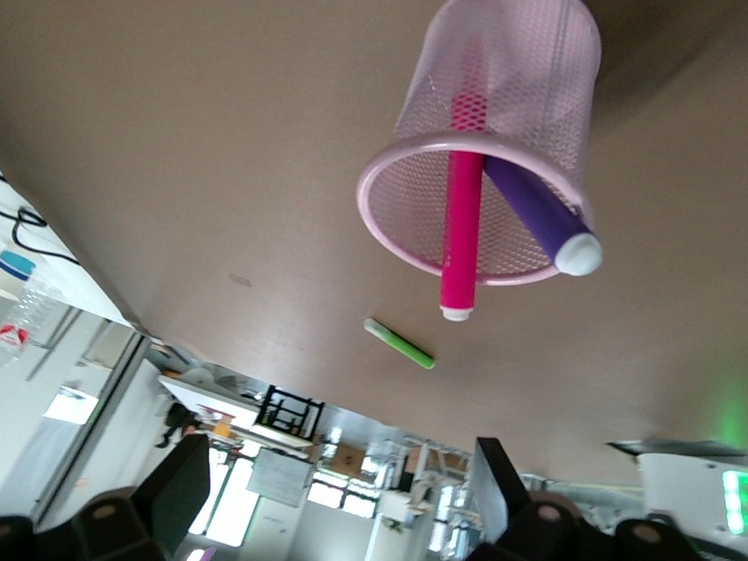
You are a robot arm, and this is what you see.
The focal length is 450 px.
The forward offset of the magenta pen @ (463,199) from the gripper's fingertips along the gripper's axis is 1.0 centimeters.
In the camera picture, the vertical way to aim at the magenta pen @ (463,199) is up.
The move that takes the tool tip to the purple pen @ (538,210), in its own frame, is 6.3 centimeters right, 8.4 centimeters up and 0.9 centimeters back.
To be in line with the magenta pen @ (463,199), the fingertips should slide 4.2 centimeters right.
